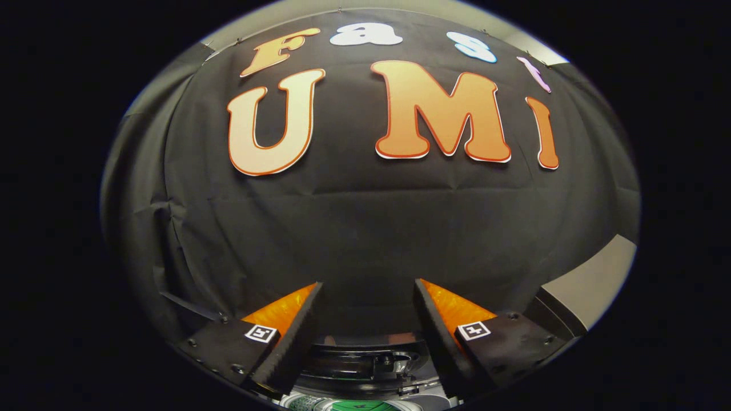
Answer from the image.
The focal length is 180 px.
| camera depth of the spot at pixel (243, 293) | 50 centimetres |
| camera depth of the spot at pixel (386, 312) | 46 centimetres |
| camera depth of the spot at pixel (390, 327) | 47 centimetres |
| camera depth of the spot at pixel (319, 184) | 40 centimetres |
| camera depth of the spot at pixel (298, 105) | 36 centimetres |
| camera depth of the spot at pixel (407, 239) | 41 centimetres |
